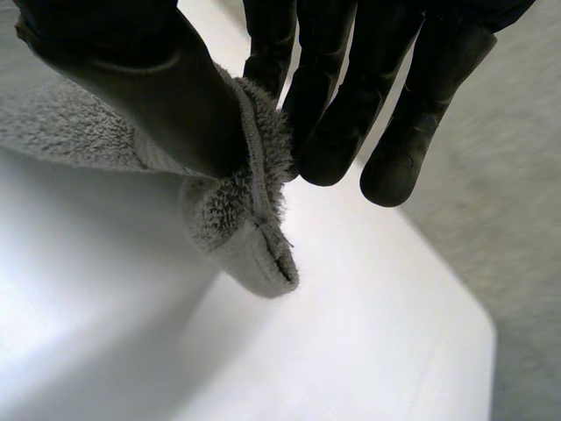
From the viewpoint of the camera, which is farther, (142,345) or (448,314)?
(448,314)

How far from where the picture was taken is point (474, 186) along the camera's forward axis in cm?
67.8

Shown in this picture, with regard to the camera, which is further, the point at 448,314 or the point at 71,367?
the point at 448,314

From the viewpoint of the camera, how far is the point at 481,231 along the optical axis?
69.4 centimetres

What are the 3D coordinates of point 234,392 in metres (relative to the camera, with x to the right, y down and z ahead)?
(-0.038, 0.165, 0.306)

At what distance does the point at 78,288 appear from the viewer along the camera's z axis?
285 mm

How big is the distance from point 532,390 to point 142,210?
0.86 meters

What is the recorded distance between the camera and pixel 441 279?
2.266 ft

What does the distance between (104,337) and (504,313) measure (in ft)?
2.49

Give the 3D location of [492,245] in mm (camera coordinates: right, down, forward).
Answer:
(433, 76, 690)

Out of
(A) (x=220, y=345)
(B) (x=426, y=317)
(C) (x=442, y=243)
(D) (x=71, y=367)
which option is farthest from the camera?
(C) (x=442, y=243)

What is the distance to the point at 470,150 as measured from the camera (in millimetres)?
665

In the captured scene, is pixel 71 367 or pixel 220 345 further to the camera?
pixel 220 345

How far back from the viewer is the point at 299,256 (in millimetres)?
469

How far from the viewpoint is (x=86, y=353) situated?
265mm

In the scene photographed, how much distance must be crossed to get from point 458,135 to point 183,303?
60.3cm

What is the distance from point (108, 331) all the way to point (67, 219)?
0.11 metres

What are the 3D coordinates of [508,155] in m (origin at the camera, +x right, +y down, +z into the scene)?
(0.428, -0.096, 0.632)

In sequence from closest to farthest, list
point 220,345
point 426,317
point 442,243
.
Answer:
point 220,345
point 426,317
point 442,243

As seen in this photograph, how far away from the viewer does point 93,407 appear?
9.70 inches

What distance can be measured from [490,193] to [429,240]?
0.16 metres

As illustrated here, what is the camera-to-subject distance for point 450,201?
71.1cm

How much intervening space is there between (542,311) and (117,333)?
2.522 feet
